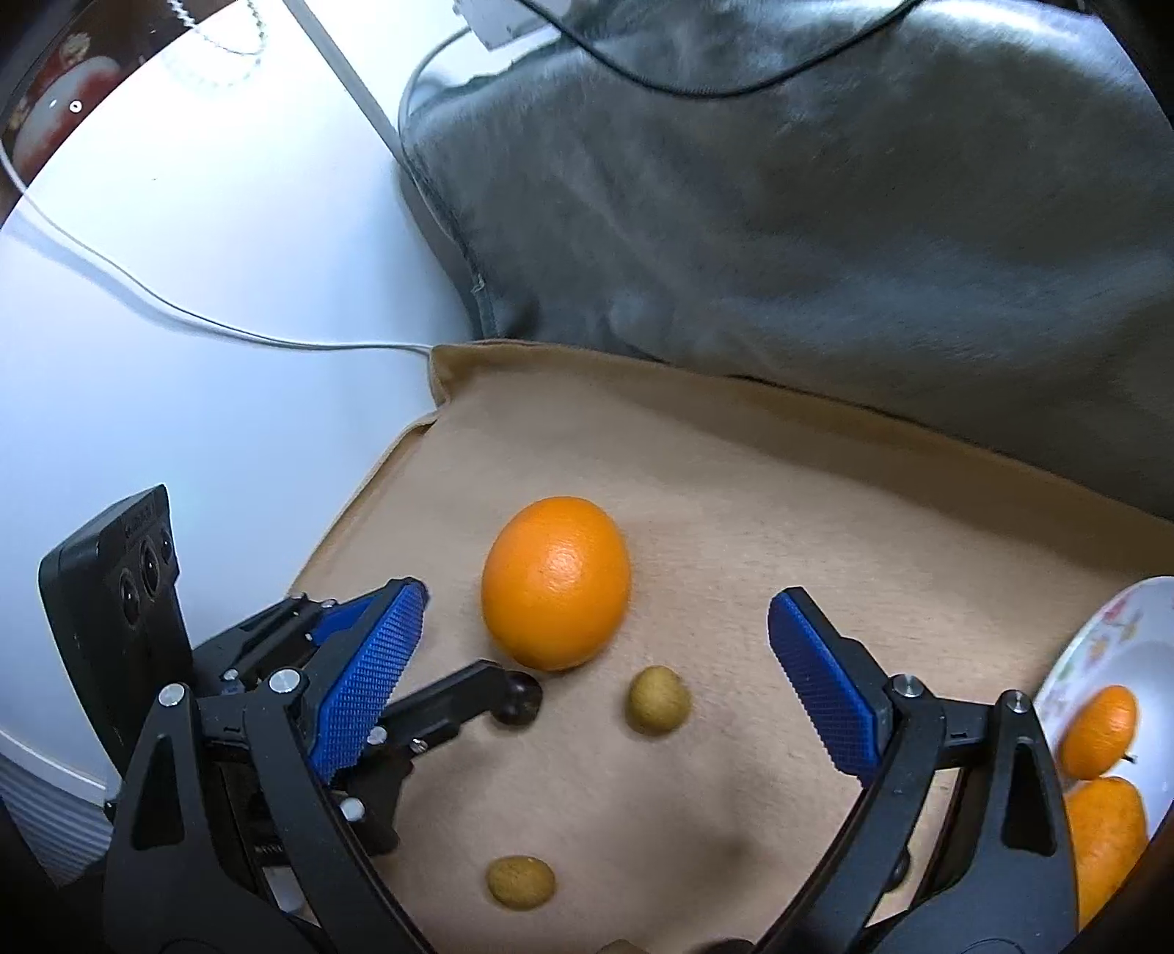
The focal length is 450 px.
### How wide is the large orange at x=556, y=581 from the gripper's point of view (metres)? Round it. Answer in JSON.
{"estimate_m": 0.06}

### Estimate depth: the small yellow-brown fruit at x=658, y=697. (Unit: metres) Round it. Answer in JSON.
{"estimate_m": 0.15}

### I want to know how far the large orange at x=556, y=581 is from the beige cloth at x=963, y=561. (Unit: metres) Round it. Answer in JSON.
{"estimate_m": 0.17}

